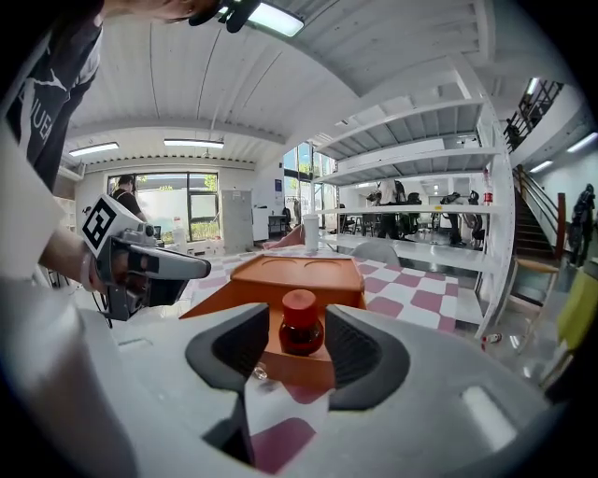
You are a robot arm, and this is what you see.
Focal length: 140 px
Operator: please estimate depth for the surface at 312,175
Robot: 1.75 meters
Operator: At which pixel can you see a bottle, and how far away, in meters? (Use "missing" if it's out of view.)
Robot: 301,325, 0.11 meters
Operator: What's the depth to the surface at 190,211?
Robot: 3.68 meters
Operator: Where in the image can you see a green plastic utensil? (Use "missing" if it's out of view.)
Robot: missing
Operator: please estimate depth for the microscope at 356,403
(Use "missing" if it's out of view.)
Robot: missing
